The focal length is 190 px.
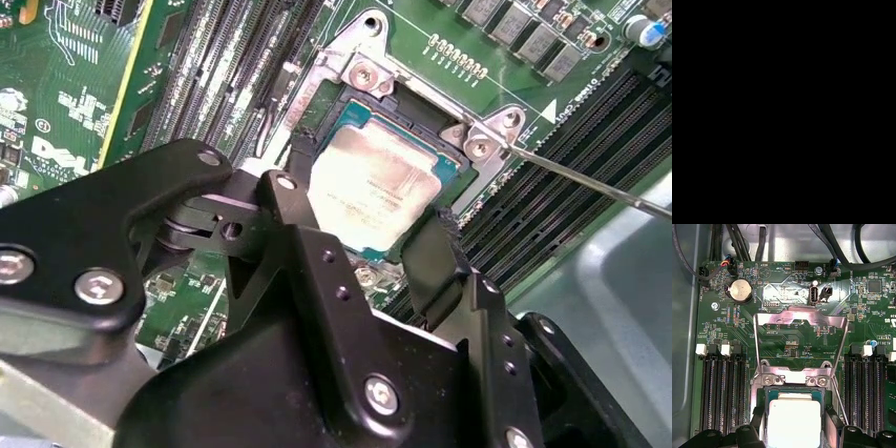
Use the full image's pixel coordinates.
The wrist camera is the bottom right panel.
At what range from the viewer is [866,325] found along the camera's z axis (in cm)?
16.7

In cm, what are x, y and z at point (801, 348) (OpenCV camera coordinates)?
(1.6, 1.1, 16.6)

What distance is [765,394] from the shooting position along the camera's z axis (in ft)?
0.52

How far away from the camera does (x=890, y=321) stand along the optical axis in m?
0.17

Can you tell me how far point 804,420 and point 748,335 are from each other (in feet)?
0.28

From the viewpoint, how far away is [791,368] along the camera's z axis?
163 millimetres

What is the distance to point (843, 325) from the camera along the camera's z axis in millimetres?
167

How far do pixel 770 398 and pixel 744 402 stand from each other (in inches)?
0.94

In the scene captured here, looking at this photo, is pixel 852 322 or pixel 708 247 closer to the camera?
pixel 852 322

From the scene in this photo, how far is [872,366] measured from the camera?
0.16 metres

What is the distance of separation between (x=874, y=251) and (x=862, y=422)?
165mm

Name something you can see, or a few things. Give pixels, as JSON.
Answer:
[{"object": "cpu cover", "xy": [801, 318]}]

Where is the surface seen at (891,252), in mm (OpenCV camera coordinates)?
(109, -85, 187)

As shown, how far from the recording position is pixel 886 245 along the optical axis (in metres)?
0.19

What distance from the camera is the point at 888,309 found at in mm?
169

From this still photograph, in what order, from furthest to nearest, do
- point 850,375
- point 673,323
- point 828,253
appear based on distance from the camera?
point 828,253 → point 850,375 → point 673,323

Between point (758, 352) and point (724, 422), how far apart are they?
2.63 inches

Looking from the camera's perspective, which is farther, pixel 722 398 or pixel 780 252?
pixel 780 252
